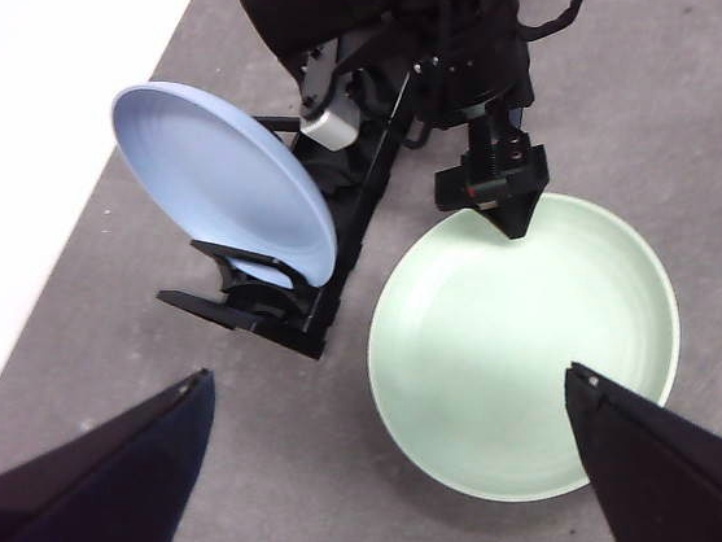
**Tell me: the blue plate at (x=214, y=182) or point (x=122, y=451), which is nearer the camera?**
point (x=122, y=451)

**For my depth test, please say which of the pale green plate at (x=524, y=345) and point (x=637, y=530) is the farther object.**
pale green plate at (x=524, y=345)

**how far the pale green plate at (x=524, y=345) from the blue plate at (x=214, y=182)
Answer in inches. Digits only.**
10.6

**I'd like the distance from the camera to point (x=438, y=56). Answer in inches. Digits only.**
12.5

**For point (x=621, y=244) and point (x=609, y=68), whose distance to the camera is larger?**
point (x=609, y=68)

**camera distance: point (x=29, y=292) less than point (x=484, y=537)?**
nope

